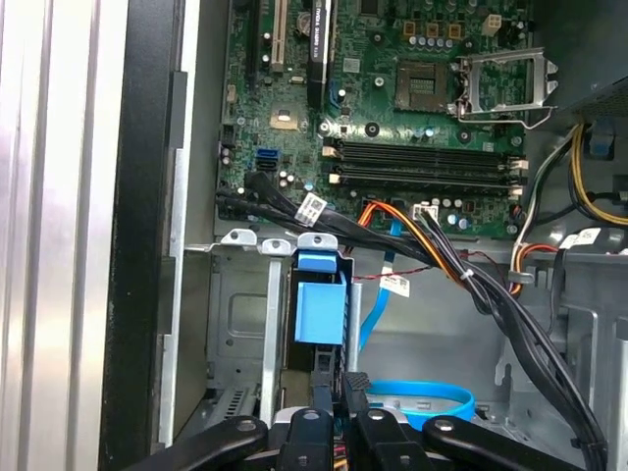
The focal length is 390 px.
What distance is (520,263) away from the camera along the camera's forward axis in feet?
0.96

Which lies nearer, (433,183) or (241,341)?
(433,183)

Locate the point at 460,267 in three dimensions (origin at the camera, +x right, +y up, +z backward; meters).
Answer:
(0.098, -0.018, -0.256)

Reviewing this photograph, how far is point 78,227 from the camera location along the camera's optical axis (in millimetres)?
326

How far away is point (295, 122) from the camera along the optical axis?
1.019 ft

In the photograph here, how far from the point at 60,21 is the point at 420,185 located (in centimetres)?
33.2

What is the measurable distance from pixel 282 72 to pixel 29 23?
222 mm

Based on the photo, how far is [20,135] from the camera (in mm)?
326

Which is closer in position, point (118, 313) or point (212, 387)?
point (118, 313)

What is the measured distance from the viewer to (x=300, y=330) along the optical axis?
0.17 metres

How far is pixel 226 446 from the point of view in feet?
0.31

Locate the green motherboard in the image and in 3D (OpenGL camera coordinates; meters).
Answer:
(392, 109), at (0.065, 0.105, -0.313)

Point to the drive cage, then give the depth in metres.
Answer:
[240,325], 0.322 metres

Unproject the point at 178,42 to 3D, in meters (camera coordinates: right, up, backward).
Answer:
(-0.054, 0.080, -0.157)

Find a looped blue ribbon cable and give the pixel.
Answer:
[424, 387]

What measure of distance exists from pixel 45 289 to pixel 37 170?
10.1 cm

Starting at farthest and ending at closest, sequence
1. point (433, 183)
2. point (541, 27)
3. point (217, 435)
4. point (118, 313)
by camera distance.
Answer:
1. point (541, 27)
2. point (433, 183)
3. point (118, 313)
4. point (217, 435)

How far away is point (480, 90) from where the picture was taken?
312mm

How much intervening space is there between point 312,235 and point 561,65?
25.0cm

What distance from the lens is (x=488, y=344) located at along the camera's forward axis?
0.33 meters
